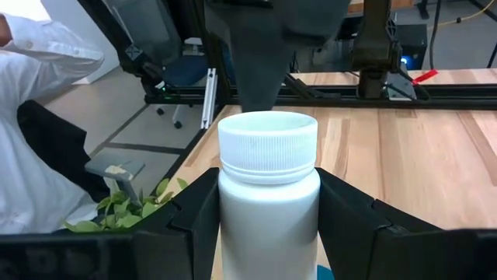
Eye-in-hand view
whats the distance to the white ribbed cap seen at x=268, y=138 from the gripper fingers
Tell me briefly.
approx 4.1 centimetres
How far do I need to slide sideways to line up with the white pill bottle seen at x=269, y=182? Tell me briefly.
Should be 0.4 centimetres to the left.
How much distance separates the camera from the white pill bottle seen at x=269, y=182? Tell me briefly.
Estimated at 7.7 centimetres.
